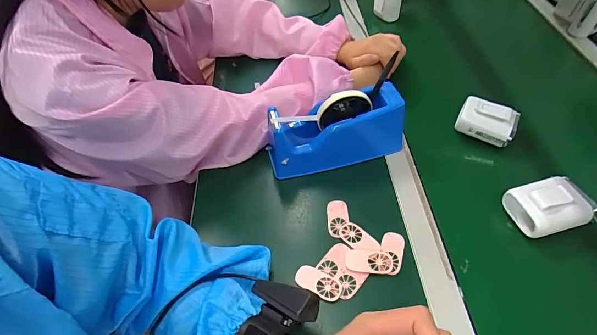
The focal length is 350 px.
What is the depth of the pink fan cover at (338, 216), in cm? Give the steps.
Edge pixels: (336, 200), (339, 238)
Actual size ≈ 5.2 cm
Size in pixels = sqrt((339 - 336)^2 + (238 - 200)^2) = 38 px
Distance = focal length * actual size / size in pixels = 350 * 5.2 / 38 = 47.9 cm
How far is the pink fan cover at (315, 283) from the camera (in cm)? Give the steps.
Edge pixels: (297, 271), (340, 295)
Actual size ≈ 6.1 cm
Size in pixels = sqrt((340 - 297)^2 + (295 - 271)^2) = 49 px
Distance = focal length * actual size / size in pixels = 350 * 6.1 / 49 = 43.6 cm
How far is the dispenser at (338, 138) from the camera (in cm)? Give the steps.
Edge pixels: (268, 146), (403, 115)
Actual size ≈ 20.9 cm
Size in pixels = sqrt((403 - 268)^2 + (146 - 115)^2) = 139 px
Distance = focal length * actual size / size in pixels = 350 * 20.9 / 139 = 52.6 cm
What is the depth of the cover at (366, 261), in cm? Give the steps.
Edge pixels: (345, 259), (393, 264)
Actual size ≈ 6.0 cm
Size in pixels = sqrt((393 - 345)^2 + (264 - 259)^2) = 48 px
Distance = focal length * actual size / size in pixels = 350 * 6.0 / 48 = 43.8 cm
